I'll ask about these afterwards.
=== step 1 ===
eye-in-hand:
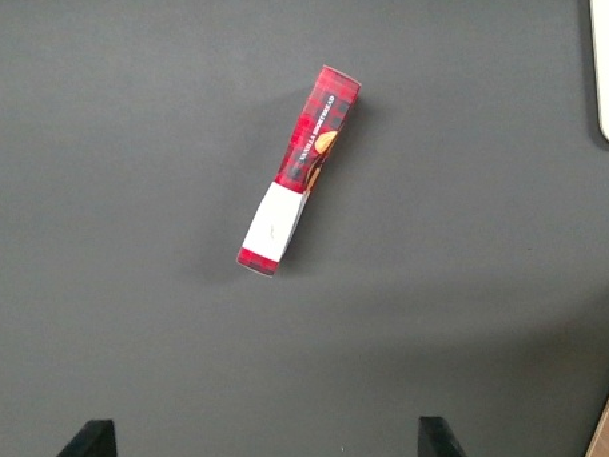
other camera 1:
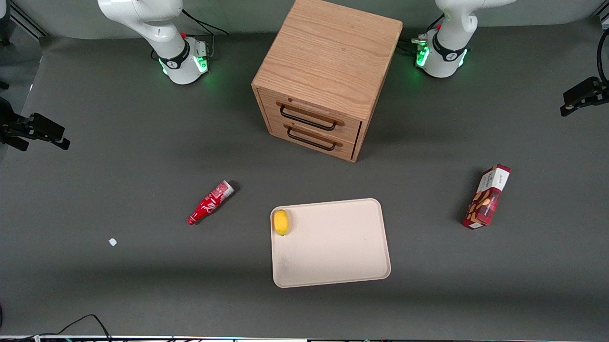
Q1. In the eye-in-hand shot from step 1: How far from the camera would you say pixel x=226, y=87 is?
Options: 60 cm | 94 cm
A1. 60 cm

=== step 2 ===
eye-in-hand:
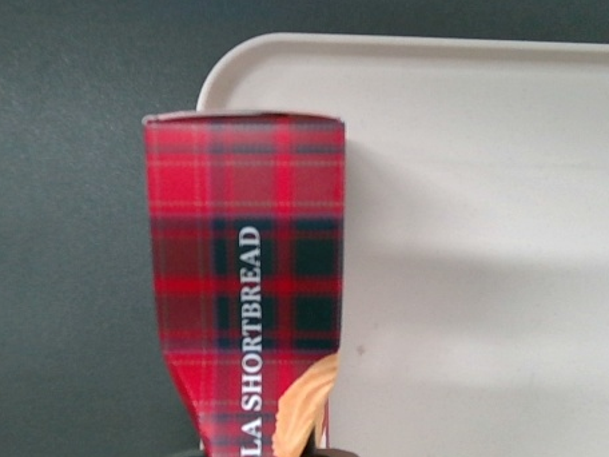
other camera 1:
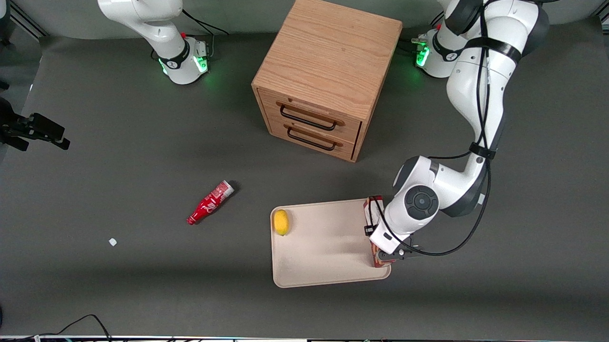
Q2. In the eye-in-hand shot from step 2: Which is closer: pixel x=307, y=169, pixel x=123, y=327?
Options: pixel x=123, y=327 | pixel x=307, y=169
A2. pixel x=307, y=169

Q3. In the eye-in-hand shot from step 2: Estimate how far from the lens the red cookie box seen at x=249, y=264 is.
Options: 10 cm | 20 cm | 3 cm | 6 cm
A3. 10 cm

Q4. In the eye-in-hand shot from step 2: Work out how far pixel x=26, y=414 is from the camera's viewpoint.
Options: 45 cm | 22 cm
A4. 22 cm

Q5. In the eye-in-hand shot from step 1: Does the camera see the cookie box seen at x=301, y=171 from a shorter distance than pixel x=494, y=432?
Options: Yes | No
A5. Yes

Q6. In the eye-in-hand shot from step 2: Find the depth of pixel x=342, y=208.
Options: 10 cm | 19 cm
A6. 10 cm

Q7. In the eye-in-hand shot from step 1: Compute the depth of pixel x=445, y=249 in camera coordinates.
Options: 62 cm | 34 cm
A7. 62 cm

